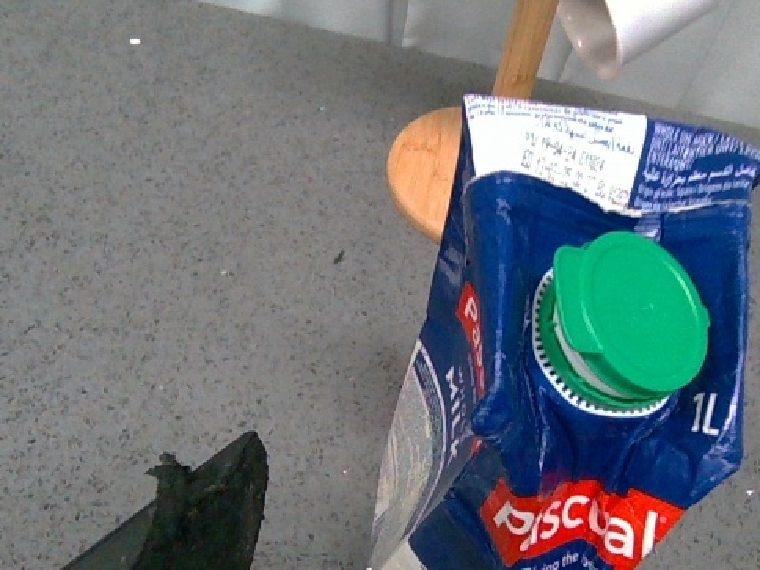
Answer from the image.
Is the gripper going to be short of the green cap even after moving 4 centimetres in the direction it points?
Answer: No
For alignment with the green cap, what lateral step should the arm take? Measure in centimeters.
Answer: 1.9 to the right
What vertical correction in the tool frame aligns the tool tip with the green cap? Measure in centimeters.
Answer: 1.7 up
